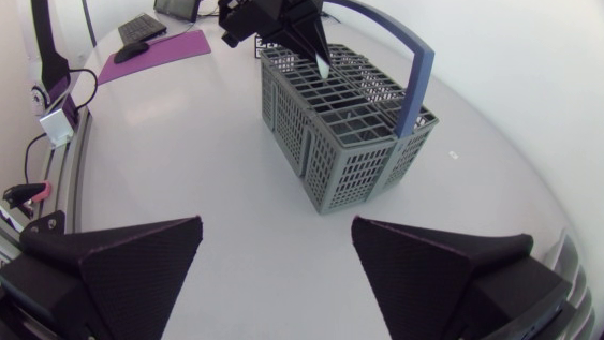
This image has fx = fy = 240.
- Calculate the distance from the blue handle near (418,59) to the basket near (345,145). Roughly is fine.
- 0.10 meters
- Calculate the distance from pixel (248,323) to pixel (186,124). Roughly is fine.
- 0.32 meters
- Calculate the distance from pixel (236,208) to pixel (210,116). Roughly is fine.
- 0.19 meters
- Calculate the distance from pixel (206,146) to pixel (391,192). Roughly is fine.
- 0.28 meters
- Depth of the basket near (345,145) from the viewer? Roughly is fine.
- 0.21 meters
